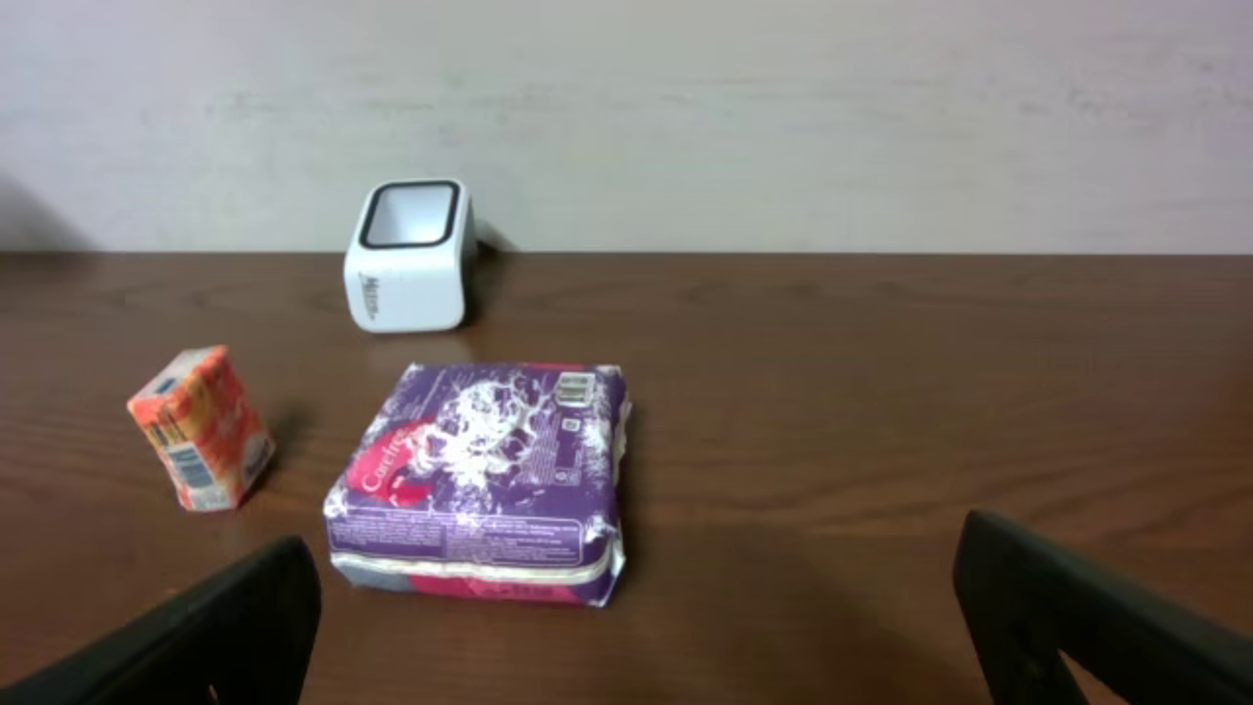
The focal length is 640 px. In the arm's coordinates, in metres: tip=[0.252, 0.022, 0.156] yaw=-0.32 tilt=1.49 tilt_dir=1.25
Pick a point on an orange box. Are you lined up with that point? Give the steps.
Orange box: at (202, 423)
Going straight down, the gripper lands: below the picture
Offset right in the picture ≈ -0.211 m
Offset up in the picture ≈ 0.187 m
Picture right, in the arm's axes = (cos(yaw), sin(yaw)) = (cos(-0.32), sin(-0.32)) = (0.949, -0.315)
Picture up, in the arm's axes = (-sin(yaw), cos(yaw)) = (0.315, 0.949)
Move = offset right × picture right + offset up × picture up = -0.211 × (0.949, -0.315) + 0.187 × (0.315, 0.949) = (-0.141, 0.244) m
Goal = tip + move = (0.252, 0.022) + (-0.141, 0.244) = (0.111, 0.266) m
Distance to move = √((-0.141)² + 0.244²) = 0.282 m
Lined up (within 0.02 m)? 0.282 ≥ 0.02, so no
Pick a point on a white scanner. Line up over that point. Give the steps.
White scanner: at (412, 247)
Going straight down, the gripper lands: below the picture
Offset right in the picture ≈ -0.157 m
Offset up in the picture ≈ 0.377 m
Picture right, in the arm's axes = (cos(yaw), sin(yaw)) = (cos(-0.32), sin(-0.32)) = (0.949, -0.315)
Picture up, in the arm's axes = (-sin(yaw), cos(yaw)) = (0.315, 0.949)
Move = offset right × picture right + offset up × picture up = -0.157 × (0.949, -0.315) + 0.377 × (0.315, 0.949) = (-0.030, 0.407) m
Goal = tip + move = (0.252, 0.022) + (-0.030, 0.407) = (0.222, 0.429) m
Distance to move = √((-0.030)² + 0.407²) = 0.408 m
Already lined up (within 0.02 m)? 0.408 ≥ 0.02, so no
